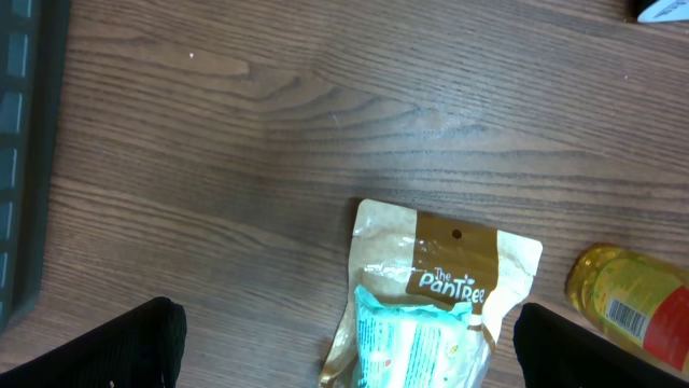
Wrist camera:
Which is closer to where the photo was taken from, point <155, 271> or point <367, 216>?

point <367, 216>

Could you estimate how far point <545, 253> is from the camera?

around 0.279 metres

depth of point <182, 246>

around 0.284 metres

Would point <587, 273> be more than 0.2 metres from the camera in this shot? Reply YES or NO.

YES

Estimate how far from the lens point <581, 233> is.

around 0.276 metres

Find the depth of point <379, 287>.

around 0.246 metres

